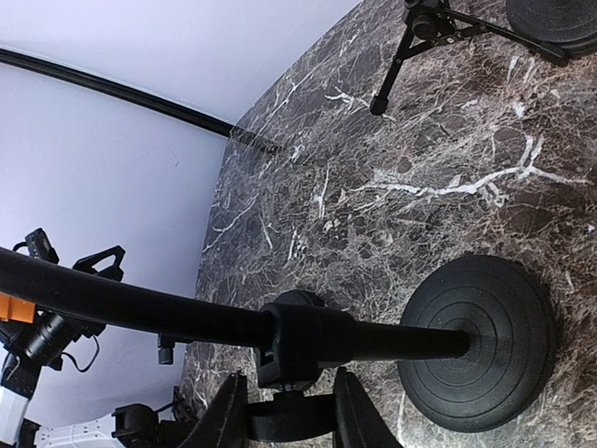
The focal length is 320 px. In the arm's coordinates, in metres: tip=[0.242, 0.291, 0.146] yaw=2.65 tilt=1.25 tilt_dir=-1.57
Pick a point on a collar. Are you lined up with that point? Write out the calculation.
Collar: pixel (304, 340)
Going straight down, the gripper lands at: (290, 386)
Gap right in the picture ~ 0.009 m
Gap up in the picture ~ 0.014 m
Picture right, in the arm's axes = (cos(yaw), sin(yaw)) = (cos(2.65), sin(2.65)) = (-0.882, 0.472)
Picture up, in the arm's axes = (-sin(yaw), cos(yaw)) = (-0.472, -0.882)
Move = gap right * picture right + gap up * picture up = 0.009 * (-0.882, 0.472) + 0.014 * (-0.472, -0.882) = (-0.015, -0.008) m
Goal = tip + move = (0.242, 0.291) + (-0.015, -0.008) = (0.227, 0.283) m
Distance to move = sqrt((-0.015)**2 + (-0.008)**2) = 0.017 m
Lined up (within 0.02 m)? 0.017 < 0.02, so yes
